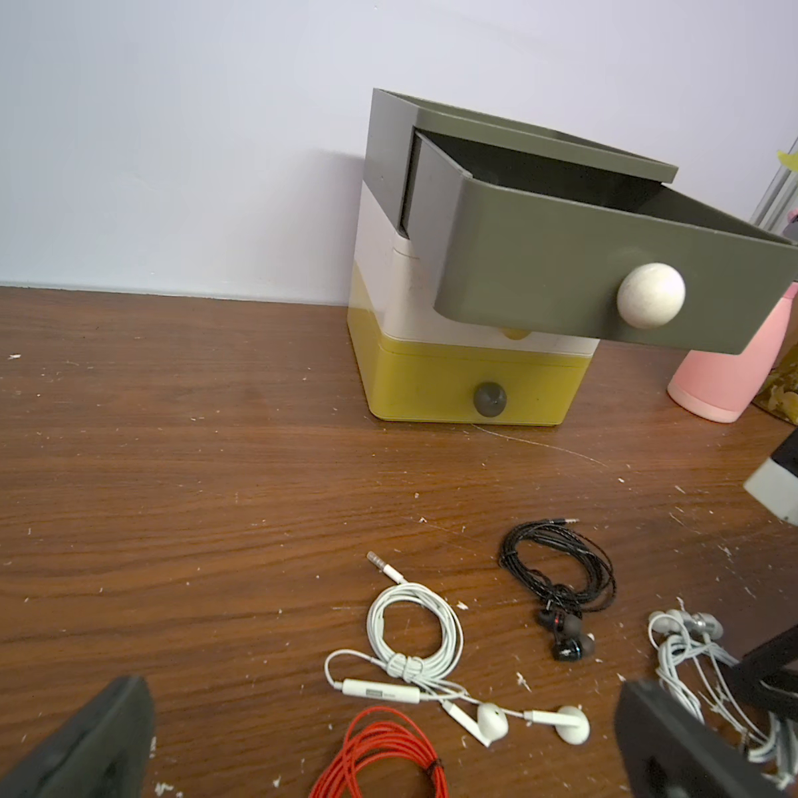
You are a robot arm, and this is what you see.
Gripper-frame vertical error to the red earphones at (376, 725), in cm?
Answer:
down by 11 centimeters
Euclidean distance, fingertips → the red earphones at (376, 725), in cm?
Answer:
13 centimeters
